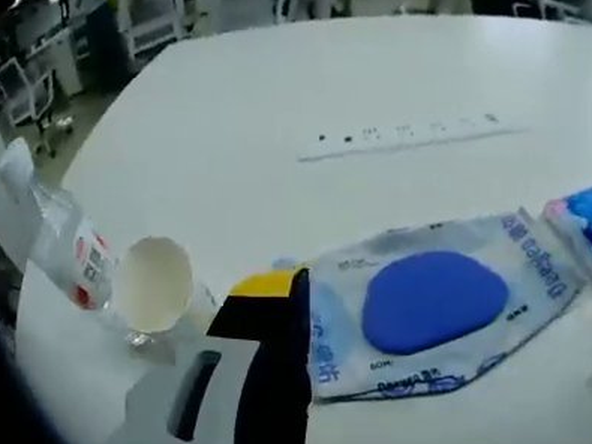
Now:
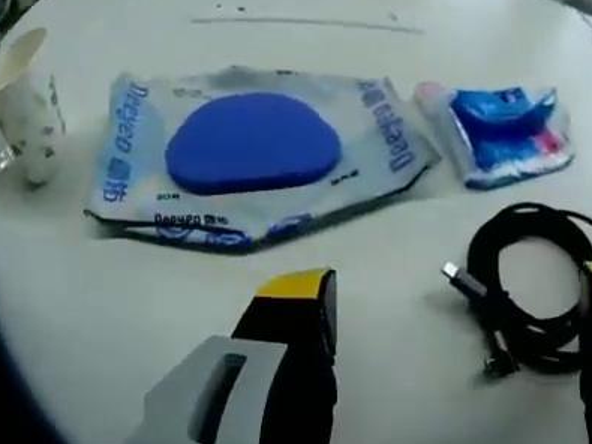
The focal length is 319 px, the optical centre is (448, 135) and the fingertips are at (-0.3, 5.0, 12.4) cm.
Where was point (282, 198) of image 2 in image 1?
[473, 342]
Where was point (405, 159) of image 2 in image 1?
[559, 288]
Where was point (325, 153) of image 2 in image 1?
[497, 297]
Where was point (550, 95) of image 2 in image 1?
out of view
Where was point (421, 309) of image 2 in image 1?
[583, 391]
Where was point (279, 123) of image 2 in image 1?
[448, 278]
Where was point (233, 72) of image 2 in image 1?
[389, 236]
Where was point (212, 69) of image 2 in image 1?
[364, 235]
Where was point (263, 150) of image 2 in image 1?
[448, 308]
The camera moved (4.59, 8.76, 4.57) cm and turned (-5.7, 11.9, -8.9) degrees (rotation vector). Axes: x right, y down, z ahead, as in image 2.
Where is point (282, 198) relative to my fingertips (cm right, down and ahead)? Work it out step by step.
In image 1: (473, 342)
Lens distortion: too large to triangulate
Depth by eye ~ 14.8 cm
Right of the camera ~ -8.7 cm
Down from the camera ~ 3.3 cm
Offset = (right, down, depth) - fingertips = (-8.7, 3.3, 14.8) - (-0.3, 5.0, 12.4) = (-8.4, -1.7, 2.4) cm
Would closing now pinch that exact spot? no
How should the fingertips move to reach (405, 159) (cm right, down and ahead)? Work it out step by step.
In image 1: (559, 288)
Lens distortion: too large to triangulate
Depth by eye ~ 19.1 cm
Right of the camera = (x - centre x) * depth / focal length = (405 - 448) * 19.1 / 319 = -2.6 cm
Down from the camera = (y - centre y) * depth / focal length = (159 - 135) * 19.1 / 319 = 1.4 cm
Offset = (right, down, depth) - fingertips = (-2.6, 1.4, 19.1) - (-0.3, 5.0, 12.4) = (-2.3, -3.6, 6.7) cm
Would closing now pinch that exact spot? no
